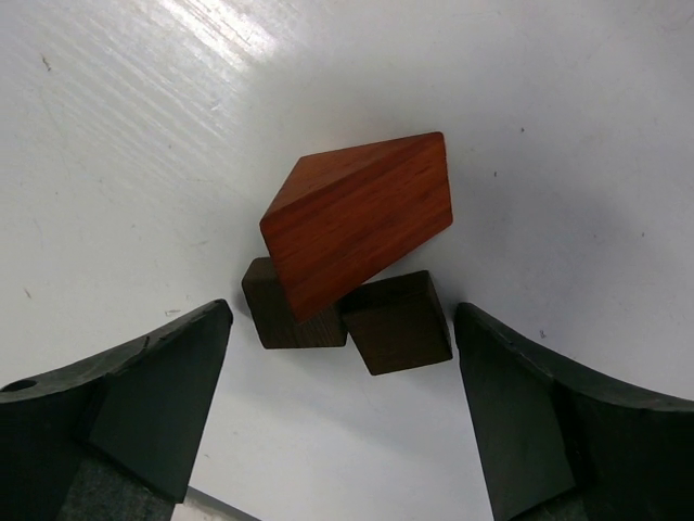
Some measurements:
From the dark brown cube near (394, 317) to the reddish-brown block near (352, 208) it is 4.8 cm.
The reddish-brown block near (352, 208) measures 3.6 cm across.
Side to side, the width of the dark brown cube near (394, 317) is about 3.1 cm.
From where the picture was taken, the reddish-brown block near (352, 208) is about 10.4 cm away.
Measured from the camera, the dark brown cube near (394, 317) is 13.8 cm away.
